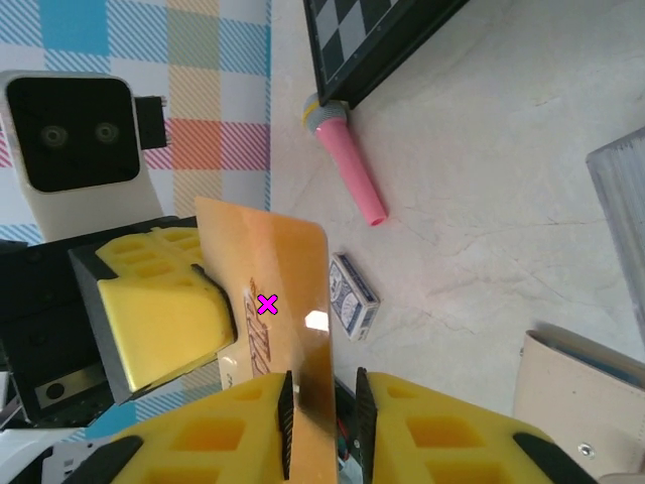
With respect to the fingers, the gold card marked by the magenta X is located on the left.
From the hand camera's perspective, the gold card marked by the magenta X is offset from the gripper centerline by 17 millimetres up.
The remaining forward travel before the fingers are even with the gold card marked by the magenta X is 12 millimetres.
